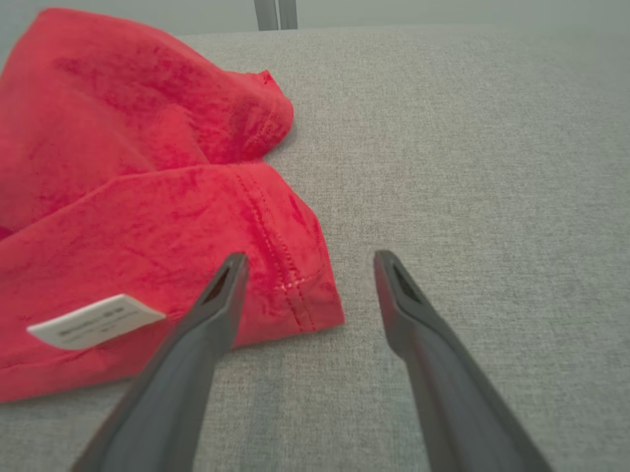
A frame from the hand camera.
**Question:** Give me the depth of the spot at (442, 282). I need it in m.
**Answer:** approximately 0.155 m

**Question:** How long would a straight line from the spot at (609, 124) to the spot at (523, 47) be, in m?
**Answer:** approximately 0.116 m

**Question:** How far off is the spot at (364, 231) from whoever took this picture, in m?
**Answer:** approximately 0.170 m

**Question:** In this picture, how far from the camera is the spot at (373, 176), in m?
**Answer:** approximately 0.191 m

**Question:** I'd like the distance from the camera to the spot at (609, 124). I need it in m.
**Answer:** approximately 0.222 m

